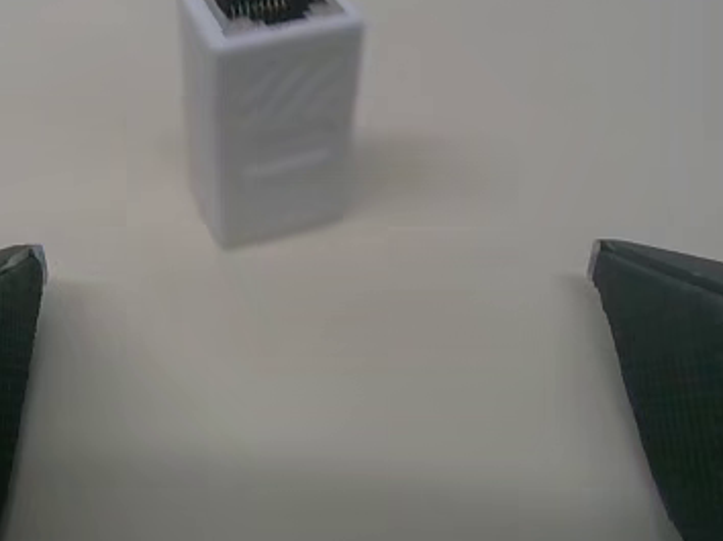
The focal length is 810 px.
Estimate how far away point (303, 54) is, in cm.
10.2
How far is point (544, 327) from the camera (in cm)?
11.3
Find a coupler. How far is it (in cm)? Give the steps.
Position in the image: (272, 103)
Edges: (185, 110), (356, 103)
Span in the image = sqrt((356 - 185)^2 + (110 - 103)^2) = 171 px
Actual span ≈ 2.4 cm
Depth = focal length * actual span / span in the image = 810 * 2.4 / 171 = 11.4 cm
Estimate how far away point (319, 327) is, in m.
0.114
